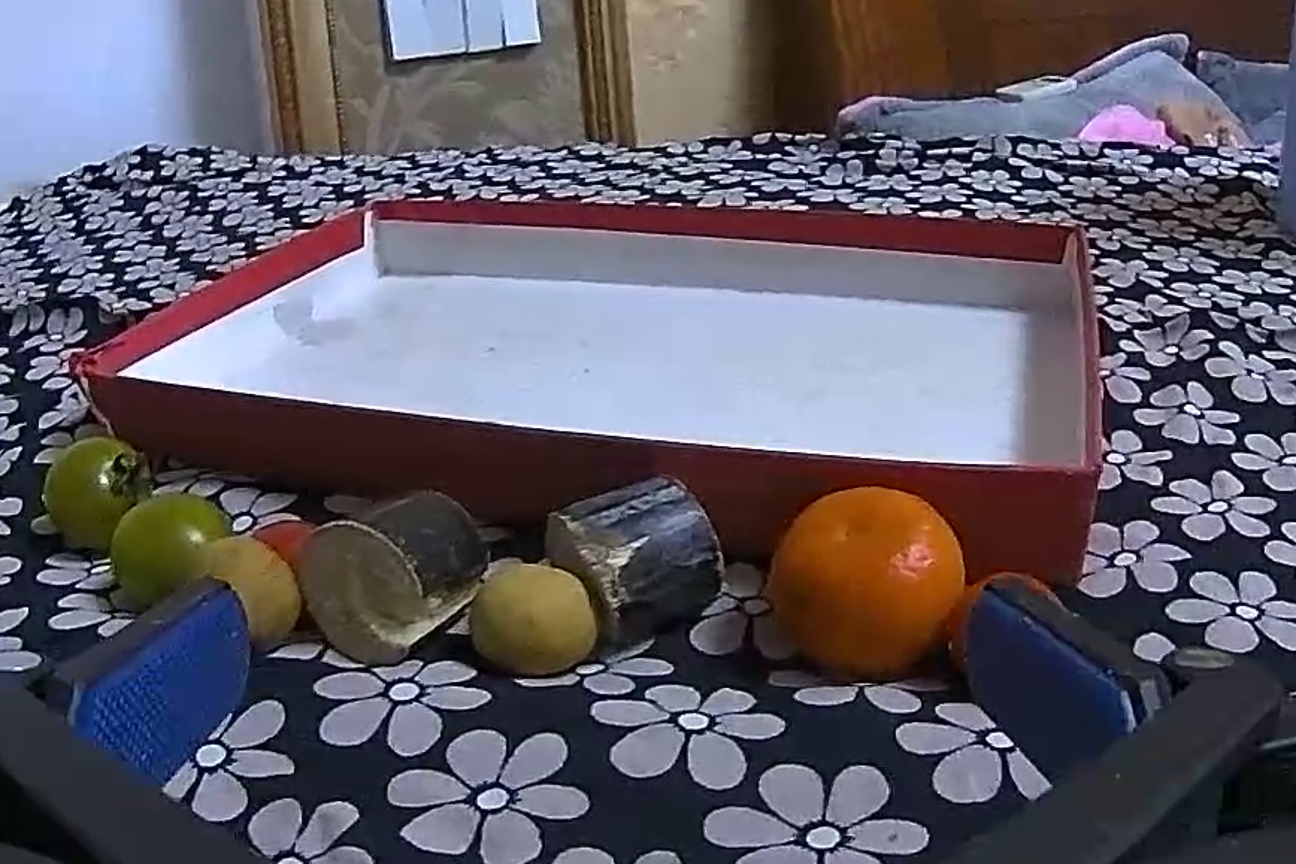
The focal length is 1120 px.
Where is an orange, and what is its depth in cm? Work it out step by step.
Location: (863, 570)
Edge pixels: (825, 669), (904, 493)
Span in the image = √((904 - 825)² + (669 - 493)²) = 193 px
True span ≈ 4.3 cm
Distance from the camera = focal length · true span / span in the image = 1120 · 4.3 / 193 = 25.0 cm
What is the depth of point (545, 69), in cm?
123.5
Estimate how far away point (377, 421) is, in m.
0.30
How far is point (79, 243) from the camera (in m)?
0.68
